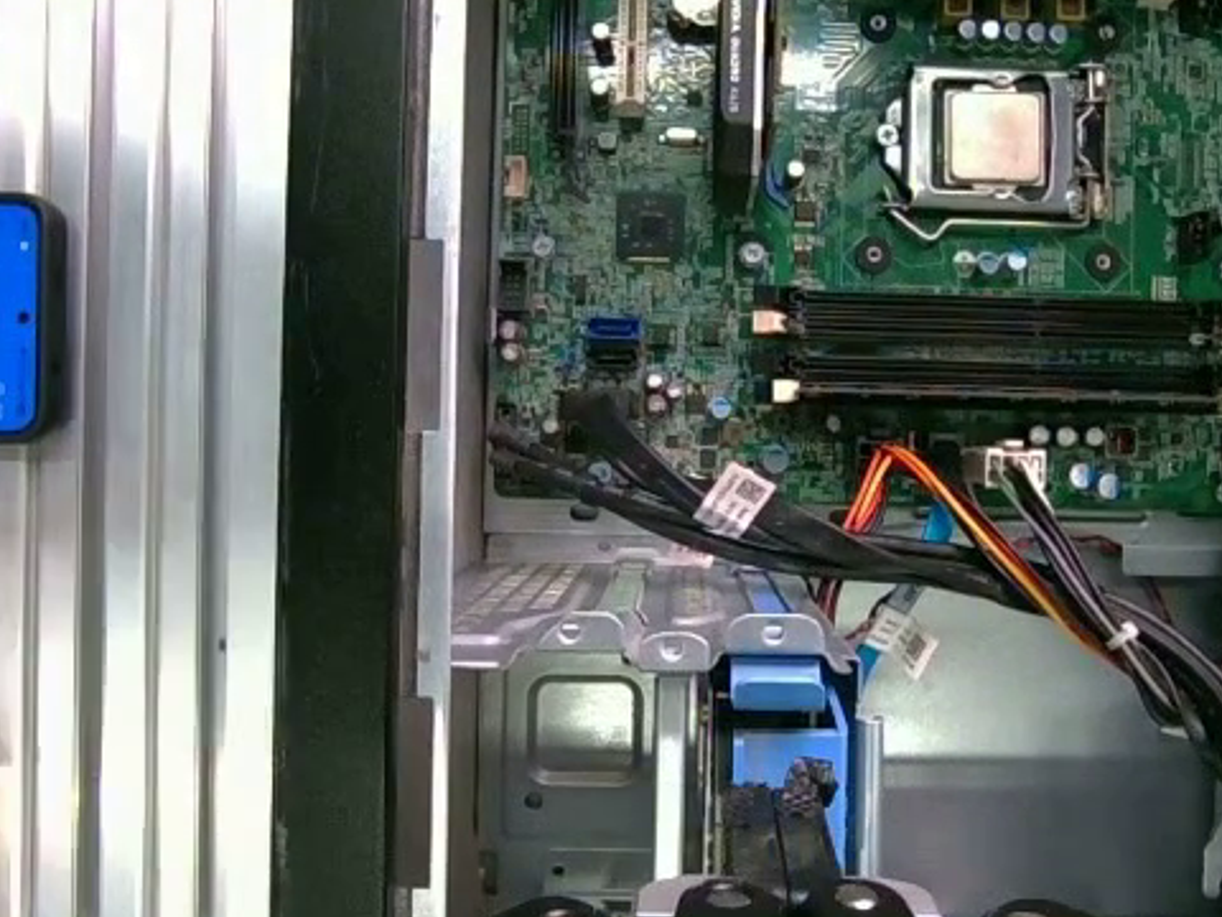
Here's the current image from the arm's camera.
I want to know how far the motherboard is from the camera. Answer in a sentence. It's about 32.3cm away.
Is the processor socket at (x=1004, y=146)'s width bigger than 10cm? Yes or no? No
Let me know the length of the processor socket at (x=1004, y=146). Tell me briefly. 7.3cm or so.
